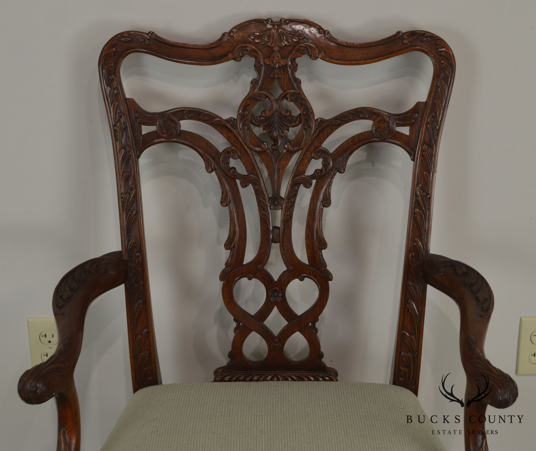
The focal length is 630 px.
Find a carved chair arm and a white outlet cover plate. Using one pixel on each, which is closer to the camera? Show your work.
Carved chair arm: pixel (71, 341), depth ≈ 88.7 cm
White outlet cover plate: pixel (36, 339), depth ≈ 123.3 cm
Compare the depths: 88.7 < 123.3
Closer to the camera: carved chair arm
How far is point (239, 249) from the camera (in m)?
1.065
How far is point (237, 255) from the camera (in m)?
1.068
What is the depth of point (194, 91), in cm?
113.2
